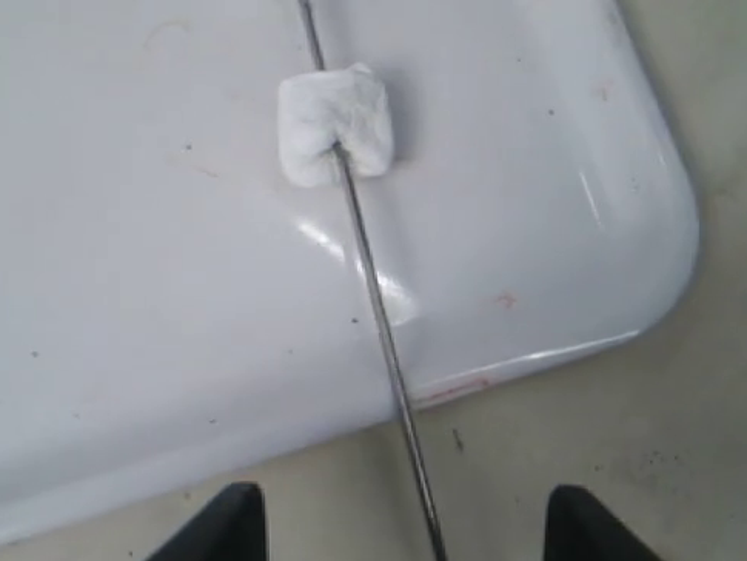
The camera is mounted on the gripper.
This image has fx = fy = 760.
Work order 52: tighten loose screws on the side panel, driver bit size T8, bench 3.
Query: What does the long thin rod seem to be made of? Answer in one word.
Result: Metal
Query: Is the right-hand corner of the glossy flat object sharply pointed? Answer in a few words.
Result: No, that corner is rounded.
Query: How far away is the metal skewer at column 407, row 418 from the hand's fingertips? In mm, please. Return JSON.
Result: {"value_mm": 40}
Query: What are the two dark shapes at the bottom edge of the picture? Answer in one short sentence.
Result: They look like the fingers of the gripper.
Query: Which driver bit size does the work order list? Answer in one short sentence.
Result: The work order lists driver bit size T8.
